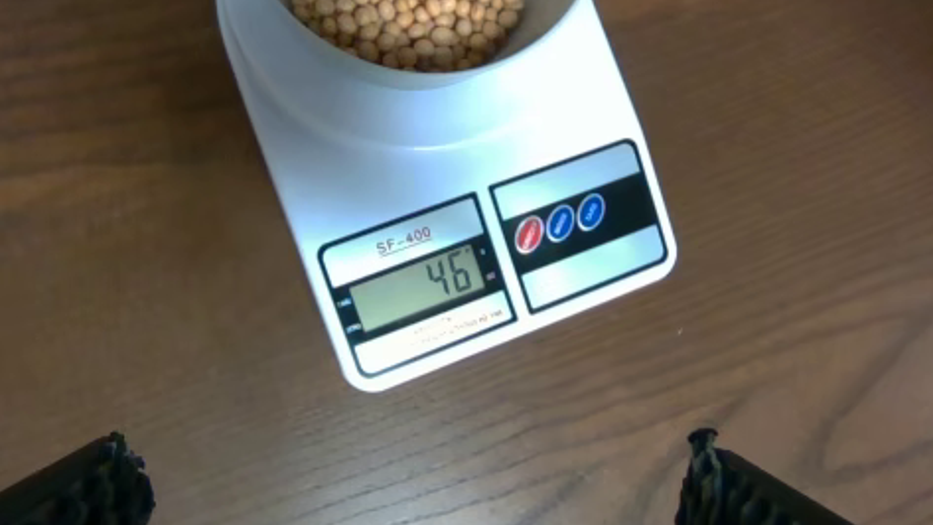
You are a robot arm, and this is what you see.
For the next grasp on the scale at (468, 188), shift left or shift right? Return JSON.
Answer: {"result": "right"}
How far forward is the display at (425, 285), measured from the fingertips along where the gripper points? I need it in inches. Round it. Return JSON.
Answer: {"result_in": 6}
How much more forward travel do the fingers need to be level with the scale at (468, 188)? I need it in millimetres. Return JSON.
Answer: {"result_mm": 173}
